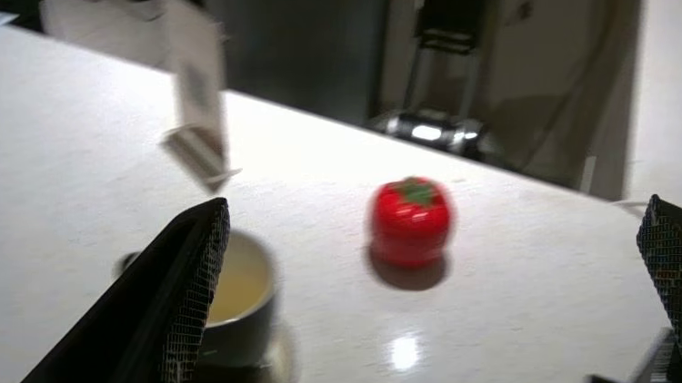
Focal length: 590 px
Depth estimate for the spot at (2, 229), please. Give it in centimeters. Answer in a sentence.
The spot at (2, 229) sits about 53.3 cm away.
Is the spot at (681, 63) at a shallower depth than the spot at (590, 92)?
Yes
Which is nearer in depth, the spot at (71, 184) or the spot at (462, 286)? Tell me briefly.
the spot at (462, 286)
